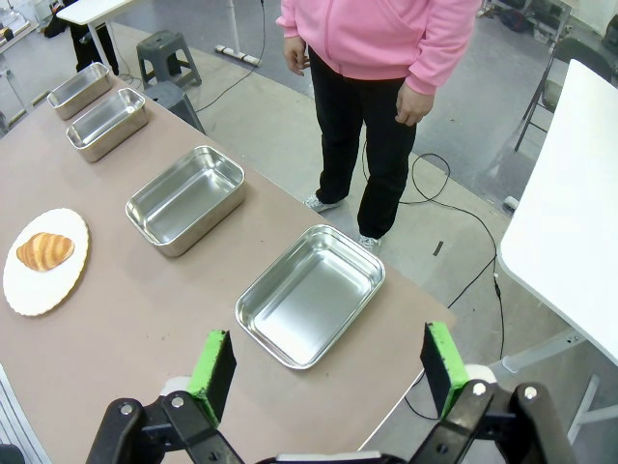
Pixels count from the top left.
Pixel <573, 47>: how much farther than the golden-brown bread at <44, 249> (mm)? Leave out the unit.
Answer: 911
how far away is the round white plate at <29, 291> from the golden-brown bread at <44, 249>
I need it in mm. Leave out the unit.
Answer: 87
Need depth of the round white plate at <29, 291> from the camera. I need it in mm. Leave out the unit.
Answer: 479
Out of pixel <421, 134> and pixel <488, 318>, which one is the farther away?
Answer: pixel <421, 134>
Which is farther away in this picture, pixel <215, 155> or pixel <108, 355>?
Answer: pixel <215, 155>
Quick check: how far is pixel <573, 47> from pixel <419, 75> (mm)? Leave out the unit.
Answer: 1668
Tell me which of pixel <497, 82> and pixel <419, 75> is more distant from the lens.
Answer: pixel <497, 82>
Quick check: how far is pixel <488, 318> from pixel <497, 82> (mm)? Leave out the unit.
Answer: 1921
